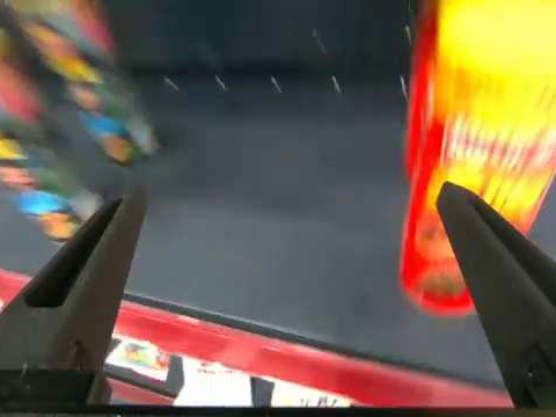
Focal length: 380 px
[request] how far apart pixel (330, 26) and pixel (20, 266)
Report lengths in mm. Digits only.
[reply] 434
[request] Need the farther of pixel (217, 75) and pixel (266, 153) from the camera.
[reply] pixel (217, 75)
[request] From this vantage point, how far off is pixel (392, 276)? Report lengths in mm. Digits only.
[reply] 315
